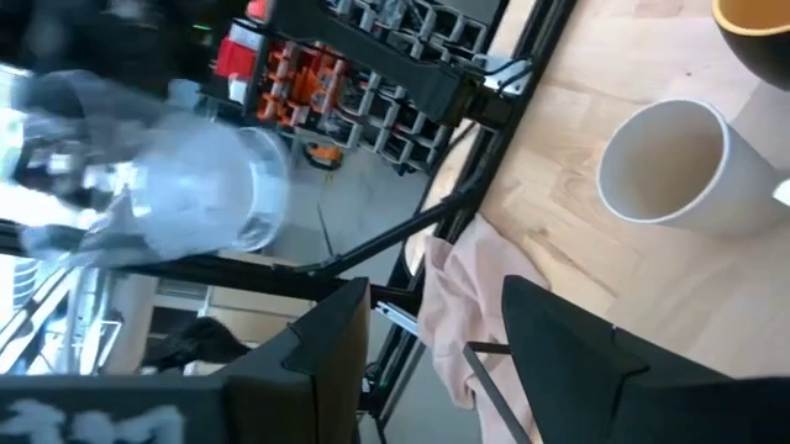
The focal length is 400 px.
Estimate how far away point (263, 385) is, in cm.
4.3
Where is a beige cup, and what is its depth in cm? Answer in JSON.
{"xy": [686, 178], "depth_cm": 29.6}
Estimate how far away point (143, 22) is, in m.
0.223
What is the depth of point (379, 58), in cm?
57.1
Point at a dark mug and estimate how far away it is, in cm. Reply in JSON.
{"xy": [753, 20], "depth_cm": 22.6}
